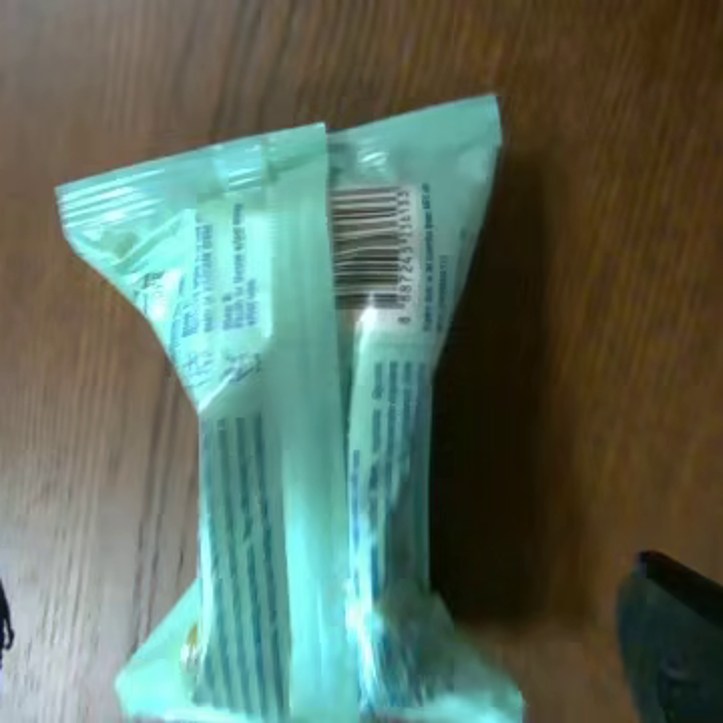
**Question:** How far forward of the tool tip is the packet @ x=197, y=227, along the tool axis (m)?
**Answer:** ~0.040 meters

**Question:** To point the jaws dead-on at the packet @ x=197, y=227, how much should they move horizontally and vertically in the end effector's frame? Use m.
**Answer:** Left by 0.021 meters, up by 0.044 meters

